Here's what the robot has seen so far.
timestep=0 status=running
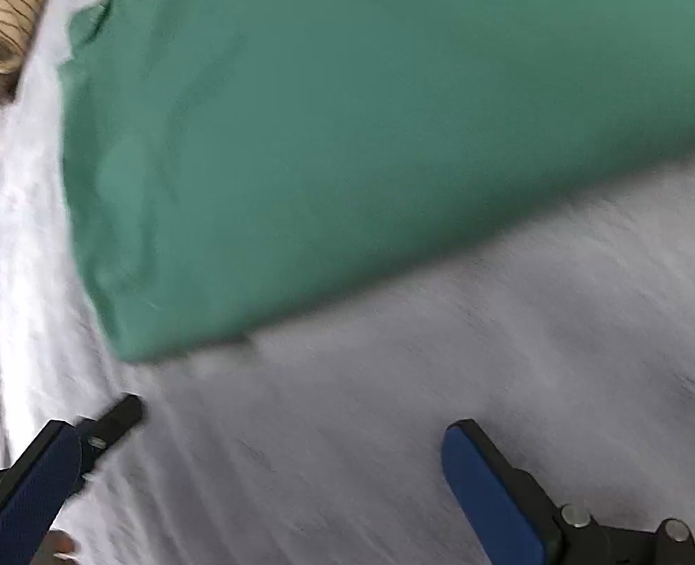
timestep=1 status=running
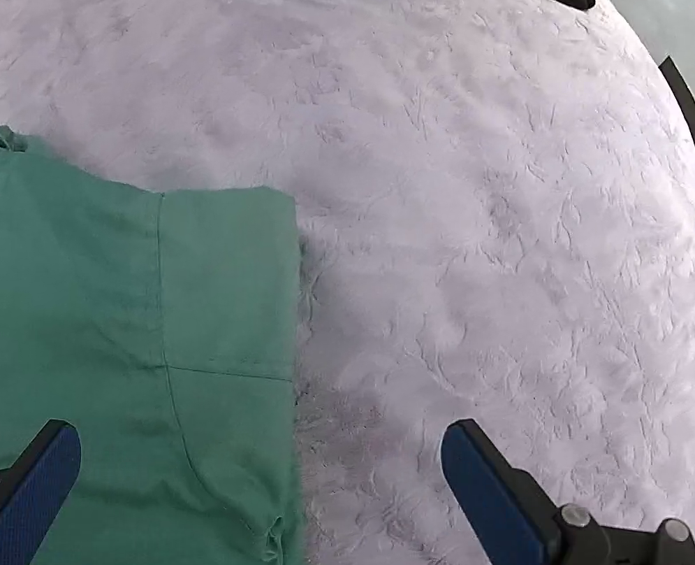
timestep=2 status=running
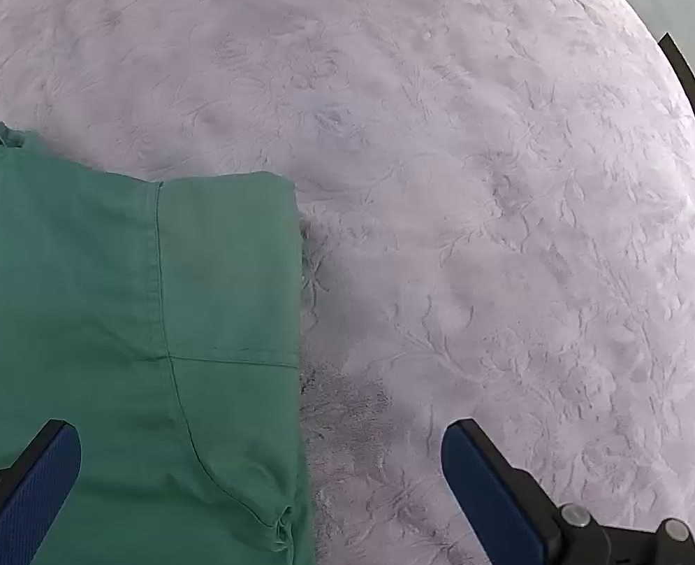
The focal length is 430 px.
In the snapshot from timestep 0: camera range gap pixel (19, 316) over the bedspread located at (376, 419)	30.6 centimeters.
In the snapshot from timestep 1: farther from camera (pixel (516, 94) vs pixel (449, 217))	Pixel (516, 94).
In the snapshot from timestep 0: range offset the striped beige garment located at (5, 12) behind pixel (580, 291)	32.8 centimeters.
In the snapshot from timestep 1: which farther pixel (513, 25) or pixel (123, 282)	Pixel (513, 25).
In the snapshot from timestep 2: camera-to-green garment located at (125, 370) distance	22.5 centimeters.
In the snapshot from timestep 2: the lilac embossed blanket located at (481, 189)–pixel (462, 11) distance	22.8 centimeters.
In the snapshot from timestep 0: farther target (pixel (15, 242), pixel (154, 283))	Pixel (15, 242).
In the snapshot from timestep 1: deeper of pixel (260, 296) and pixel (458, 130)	Pixel (458, 130).
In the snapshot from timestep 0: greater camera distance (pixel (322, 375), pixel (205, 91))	Pixel (205, 91).
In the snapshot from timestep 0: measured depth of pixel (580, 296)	9.9 centimeters.
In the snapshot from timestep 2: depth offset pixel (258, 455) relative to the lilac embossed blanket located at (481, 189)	-11.3 centimeters.
